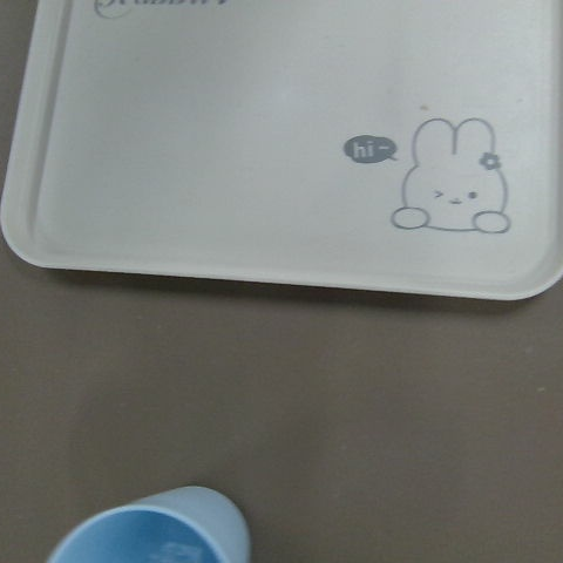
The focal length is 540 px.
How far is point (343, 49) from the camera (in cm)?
30.8
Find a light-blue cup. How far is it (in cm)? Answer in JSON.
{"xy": [195, 519], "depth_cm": 20.8}
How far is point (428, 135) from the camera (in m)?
0.29
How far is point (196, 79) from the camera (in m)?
0.32
